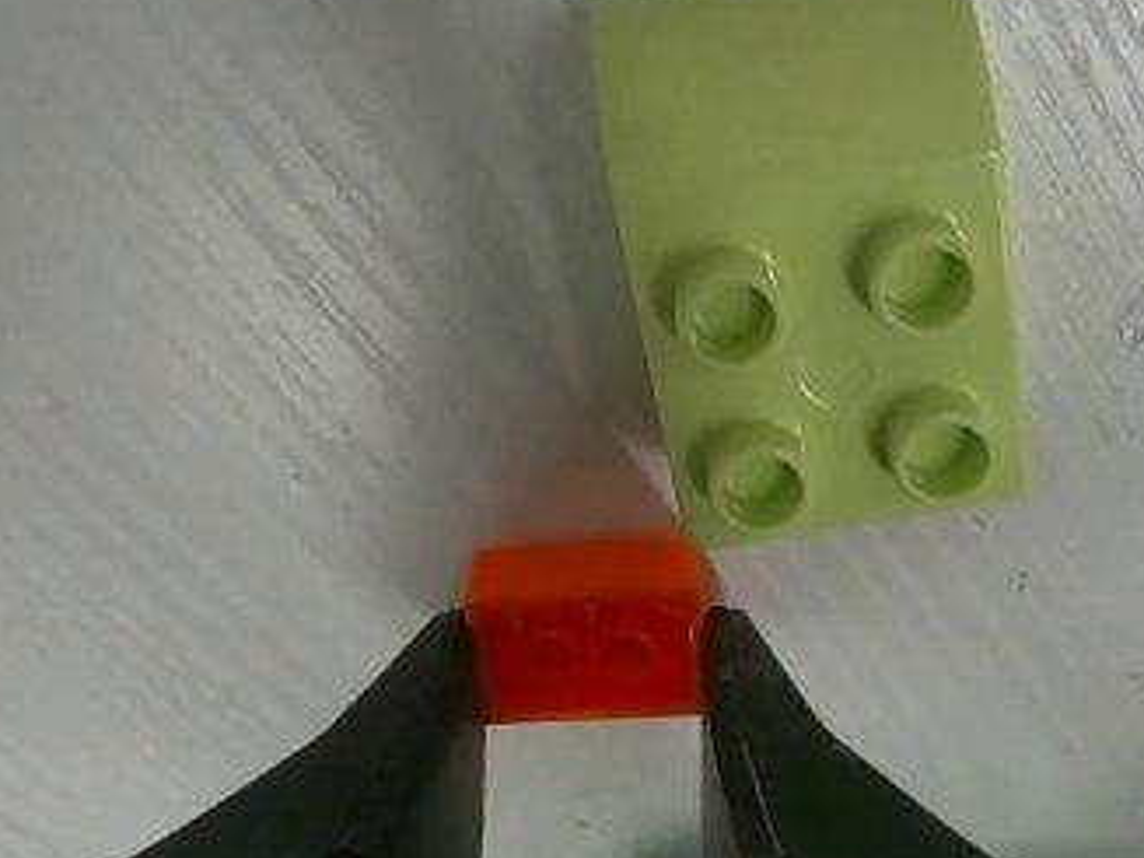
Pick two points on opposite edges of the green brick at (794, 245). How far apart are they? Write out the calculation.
Actual size ≈ 3.1 cm
Opposite edges: (631, 274), (1003, 209)
Size in pixels = √((1003 − 631)² + (274 − 209)²) = 378 px
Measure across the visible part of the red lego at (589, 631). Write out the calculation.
Actual size ≈ 1.8 cm
Opposite edges: (585, 540), (593, 715)
Size in pixels = √((593 − 585)² + (715 − 540)²) = 175 px
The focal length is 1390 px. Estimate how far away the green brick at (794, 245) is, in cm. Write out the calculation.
Distance = focal length × actual size / size in pixels = 1390 × 3.1 / 378 = 11.4 cm
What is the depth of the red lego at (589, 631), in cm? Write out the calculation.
Distance = focal length × actual size / size in pixels = 1390 × 1.8 / 175 = 14.3 cm
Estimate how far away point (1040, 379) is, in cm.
14.0
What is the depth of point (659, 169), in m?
0.111
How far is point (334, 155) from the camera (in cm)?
12.8
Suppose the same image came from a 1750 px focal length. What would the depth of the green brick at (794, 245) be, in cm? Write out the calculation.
Distance = focal length × actual size / size in pixels = 1750 × 3.1 / 378 = 14.4 cm
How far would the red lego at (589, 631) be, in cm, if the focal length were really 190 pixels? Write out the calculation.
Distance = focal length × actual size / size in pixels = 190 × 1.8 / 175 = 2.0 cm
